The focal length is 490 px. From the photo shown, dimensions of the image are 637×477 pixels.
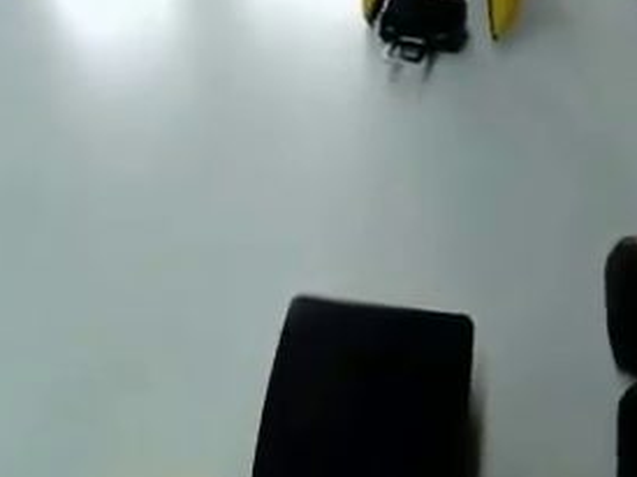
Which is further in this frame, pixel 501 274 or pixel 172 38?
pixel 172 38

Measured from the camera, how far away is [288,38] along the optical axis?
11.63 inches

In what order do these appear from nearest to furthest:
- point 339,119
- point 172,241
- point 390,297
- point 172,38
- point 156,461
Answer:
point 156,461 → point 390,297 → point 172,241 → point 339,119 → point 172,38

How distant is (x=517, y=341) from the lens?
0.147 metres

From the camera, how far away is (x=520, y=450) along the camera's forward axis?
0.124m

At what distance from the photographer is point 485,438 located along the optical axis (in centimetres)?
12.8

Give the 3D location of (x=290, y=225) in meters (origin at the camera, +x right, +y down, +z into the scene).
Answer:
(-0.011, -0.005, 0.189)

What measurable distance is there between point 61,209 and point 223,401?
5.13 inches

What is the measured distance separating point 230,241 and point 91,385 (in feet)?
0.245

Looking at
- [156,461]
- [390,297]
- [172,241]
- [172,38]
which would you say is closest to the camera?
[156,461]

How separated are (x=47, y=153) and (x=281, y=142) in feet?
0.446

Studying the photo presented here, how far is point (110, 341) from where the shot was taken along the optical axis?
0.161 meters

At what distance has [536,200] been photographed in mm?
187

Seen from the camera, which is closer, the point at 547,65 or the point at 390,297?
the point at 390,297

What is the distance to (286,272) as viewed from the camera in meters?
0.174

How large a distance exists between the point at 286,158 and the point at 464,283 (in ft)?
0.318

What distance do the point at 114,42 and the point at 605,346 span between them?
36.4 cm

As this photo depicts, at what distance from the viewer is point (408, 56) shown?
0.268 metres

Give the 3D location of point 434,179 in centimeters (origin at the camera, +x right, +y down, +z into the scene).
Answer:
(4.8, -2.5, 19.9)

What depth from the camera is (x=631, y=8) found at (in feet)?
1.106

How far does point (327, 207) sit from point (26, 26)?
1.407 feet

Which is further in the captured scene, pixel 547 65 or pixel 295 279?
pixel 547 65

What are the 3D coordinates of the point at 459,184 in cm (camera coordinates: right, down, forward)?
(5.8, -2.3, 19.6)
